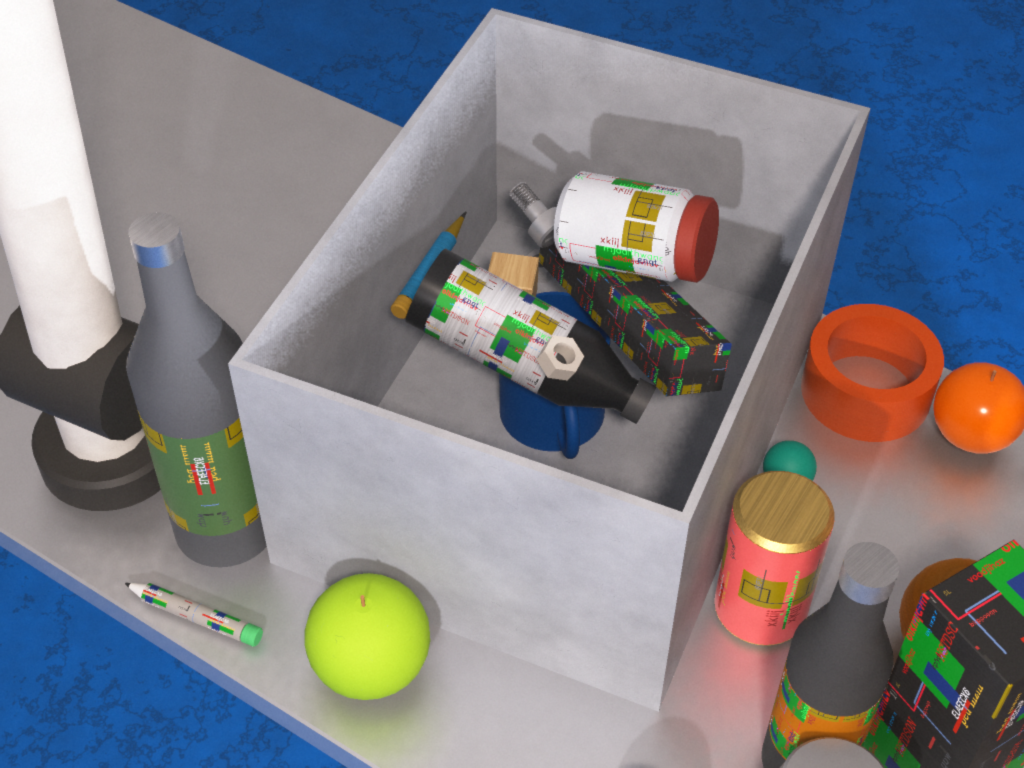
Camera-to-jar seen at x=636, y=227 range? 1.048 m
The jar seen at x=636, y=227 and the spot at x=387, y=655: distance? 0.338 m
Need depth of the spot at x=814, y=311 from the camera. 1.181 m
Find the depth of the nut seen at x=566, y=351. 1.026 m
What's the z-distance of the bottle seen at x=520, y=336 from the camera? 1.035 m
